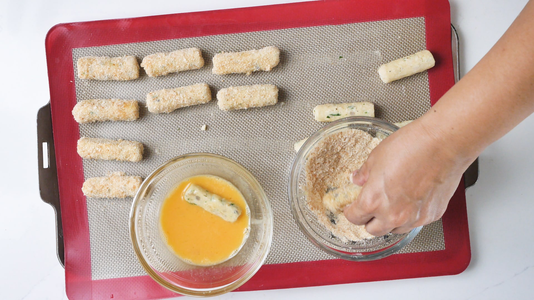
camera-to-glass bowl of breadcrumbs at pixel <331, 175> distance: 42 cm
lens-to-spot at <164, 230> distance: 42 cm
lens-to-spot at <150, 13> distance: 46 cm
